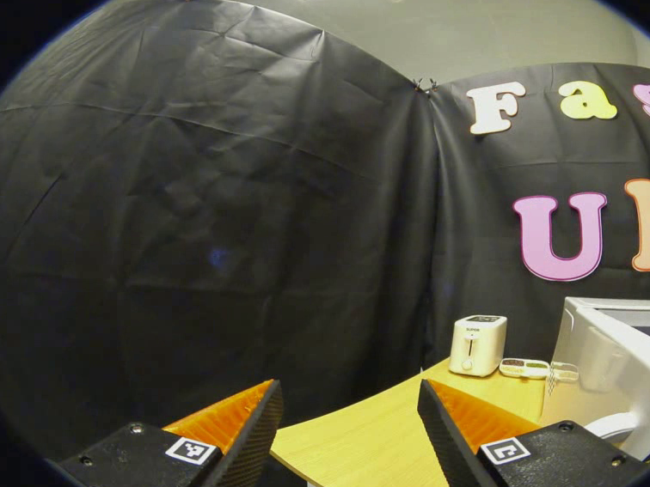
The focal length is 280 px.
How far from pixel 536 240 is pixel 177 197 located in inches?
37.54

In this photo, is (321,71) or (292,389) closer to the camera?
(292,389)

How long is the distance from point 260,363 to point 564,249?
0.887 m

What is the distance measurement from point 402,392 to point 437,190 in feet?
2.642

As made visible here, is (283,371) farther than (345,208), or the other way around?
(345,208)

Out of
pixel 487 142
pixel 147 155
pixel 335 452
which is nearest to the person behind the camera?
pixel 335 452

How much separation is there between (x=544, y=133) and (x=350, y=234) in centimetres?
81.4

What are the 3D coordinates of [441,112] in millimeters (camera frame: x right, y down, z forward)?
(524, -708, 1068)

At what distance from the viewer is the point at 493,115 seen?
843 mm

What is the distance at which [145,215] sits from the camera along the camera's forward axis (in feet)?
1.426

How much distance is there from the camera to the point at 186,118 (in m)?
0.486

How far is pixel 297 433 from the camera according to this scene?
0.326m

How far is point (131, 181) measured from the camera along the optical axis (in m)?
0.419

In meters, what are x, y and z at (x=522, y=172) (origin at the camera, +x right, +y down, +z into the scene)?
(0.654, -0.291, 0.723)

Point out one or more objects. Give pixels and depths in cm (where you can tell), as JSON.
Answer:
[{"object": "small tray", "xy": [524, 368], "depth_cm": 49.4}, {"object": "white toaster", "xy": [477, 345], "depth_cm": 54.7}, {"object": "black cloth wall", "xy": [187, 232], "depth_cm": 48.0}, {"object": "microwave", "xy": [639, 352]}]

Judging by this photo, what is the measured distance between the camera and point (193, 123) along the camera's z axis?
0.495 meters

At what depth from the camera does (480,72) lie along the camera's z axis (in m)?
0.956

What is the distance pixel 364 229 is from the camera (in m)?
0.732
